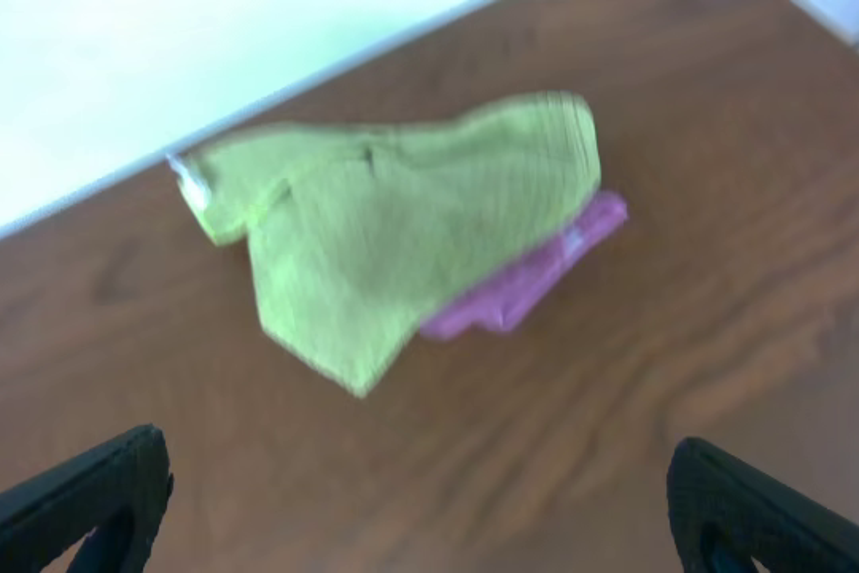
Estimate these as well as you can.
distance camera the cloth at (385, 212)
Roughly 297 millimeters.

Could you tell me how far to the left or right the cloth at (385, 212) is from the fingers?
Left by 18 millimeters.

